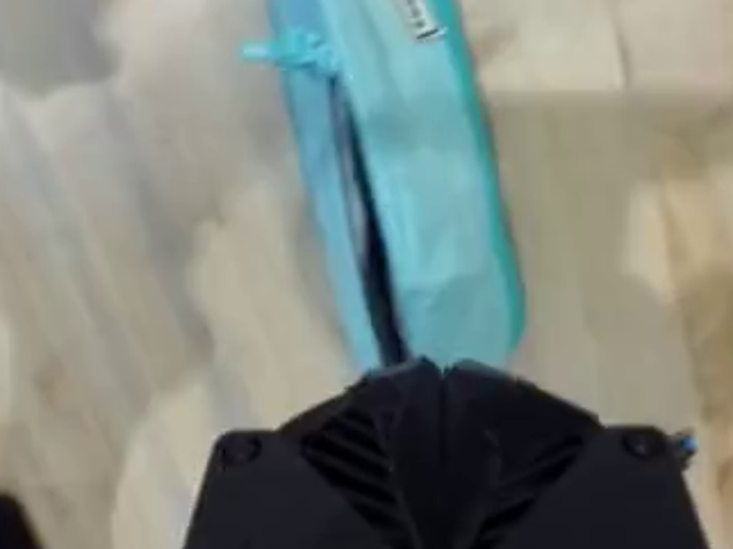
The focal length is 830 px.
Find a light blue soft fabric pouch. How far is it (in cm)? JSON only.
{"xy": [367, 51], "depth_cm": 31.0}
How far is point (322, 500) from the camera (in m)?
0.148
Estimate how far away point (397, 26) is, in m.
0.326
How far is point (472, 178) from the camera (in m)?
0.352
